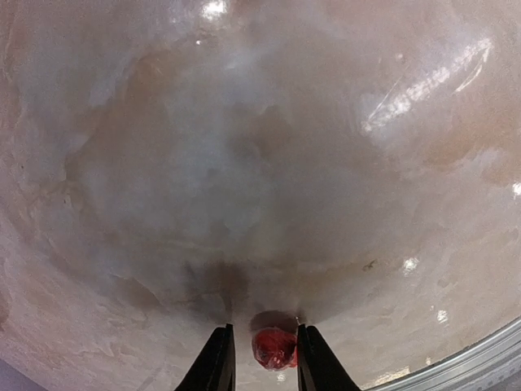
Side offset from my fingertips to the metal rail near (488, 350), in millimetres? Just about 139 millimetres to the right.
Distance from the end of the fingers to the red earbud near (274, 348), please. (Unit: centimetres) Around 0.9 centimetres to the red earbud near (274, 348).
